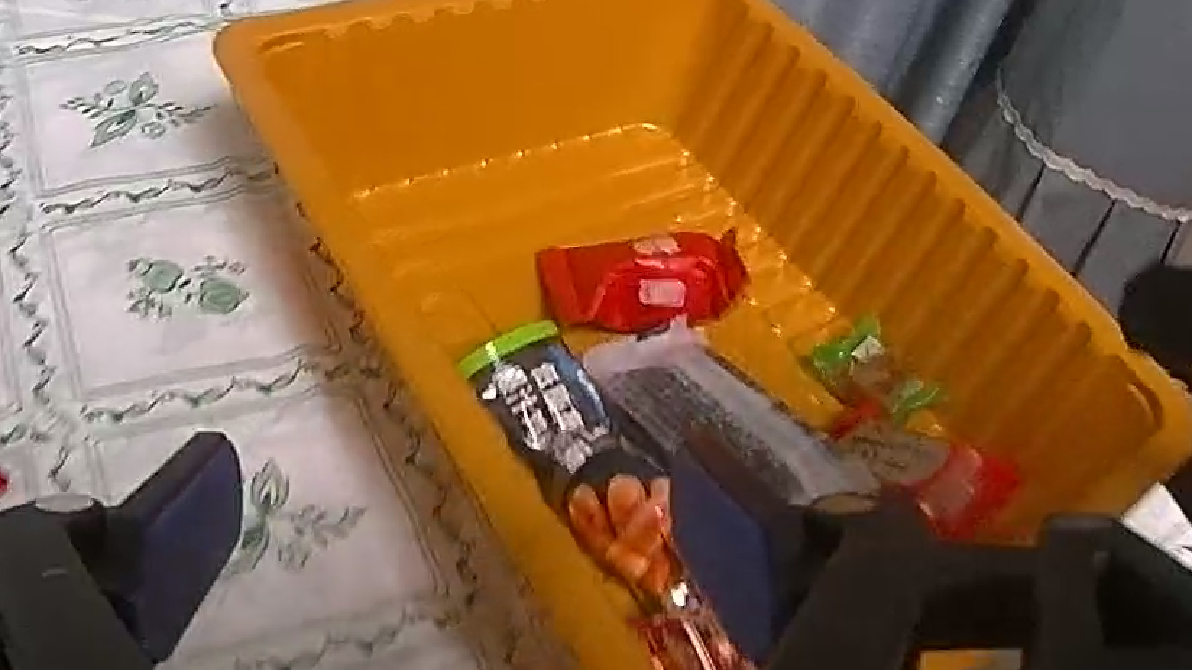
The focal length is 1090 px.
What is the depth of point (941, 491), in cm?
28.2
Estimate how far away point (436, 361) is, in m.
0.258
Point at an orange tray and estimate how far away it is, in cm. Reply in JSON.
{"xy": [459, 129], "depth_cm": 39.9}
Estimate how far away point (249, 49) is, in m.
0.336
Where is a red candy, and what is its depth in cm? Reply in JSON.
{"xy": [635, 285], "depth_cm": 34.6}
